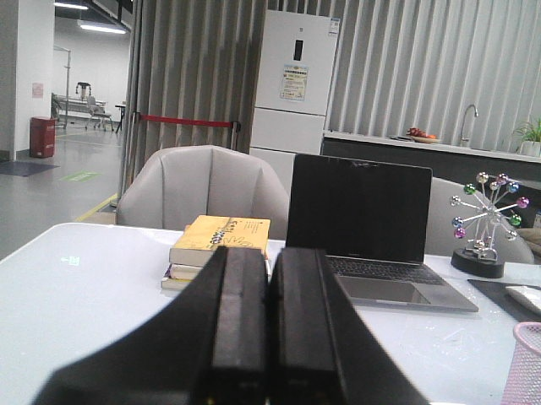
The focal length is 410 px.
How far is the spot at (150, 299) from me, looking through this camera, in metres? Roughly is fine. 0.60 metres
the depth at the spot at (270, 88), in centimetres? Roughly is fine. 331 centimetres
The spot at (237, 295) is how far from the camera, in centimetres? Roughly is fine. 9 centimetres
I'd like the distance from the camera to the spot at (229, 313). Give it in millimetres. 84 millimetres
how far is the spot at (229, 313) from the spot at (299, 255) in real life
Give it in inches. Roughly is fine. 1 inch
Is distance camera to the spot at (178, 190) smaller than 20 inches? nope
